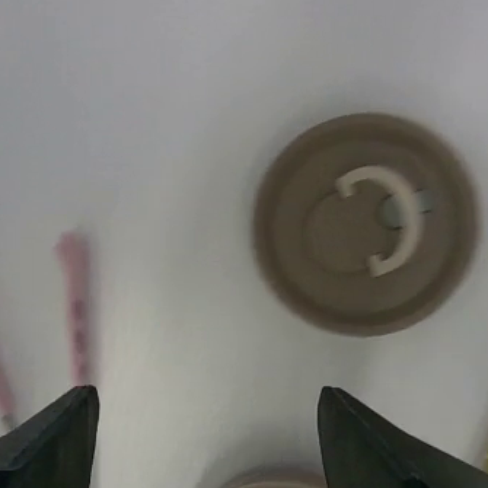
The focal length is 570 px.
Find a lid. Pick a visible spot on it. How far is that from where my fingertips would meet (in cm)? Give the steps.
Where the fingertips would meet: pixel (205, 399), depth ≈ 14.9 cm
Lid: pixel (363, 230), depth ≈ 29.3 cm
Ahead = object depth - fingertip depth = 29.3 - 14.9 = 14.4 cm
Right of the fingertips ≈ 7.9 cm
Down from the fingertips ≈ -6.8 cm
Total distance = sqrt(ahead^2 + right^2 + down^2) = sqrt(14.4^2 + 7.9^2 + (-6.8)^2) = 17.8 cm
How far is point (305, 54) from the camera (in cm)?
31.0
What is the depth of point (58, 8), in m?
0.33
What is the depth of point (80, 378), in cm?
33.8
